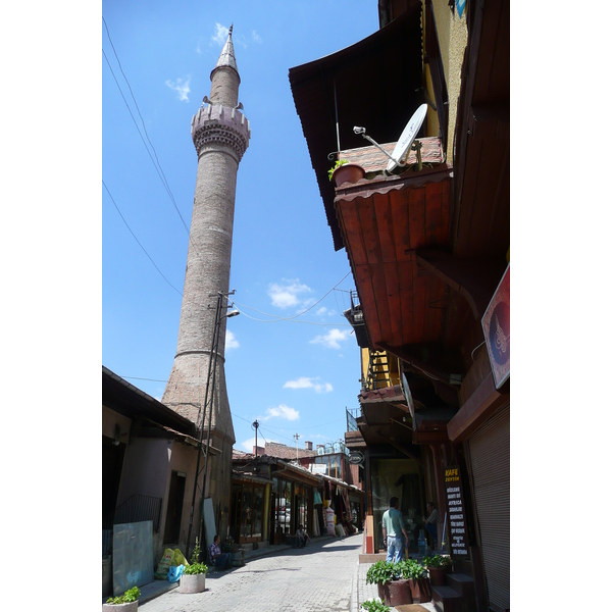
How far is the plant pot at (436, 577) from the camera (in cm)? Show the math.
Edge pixels: (437, 567), (437, 586)
Physical size ≈ 30.9 cm
Size in the image = 586 - 567 = 19 px
Focal length ≈ 480 px
Depth = focal length * physical size / size in the image = 480 * 30.9 / 19 = 780.6 cm
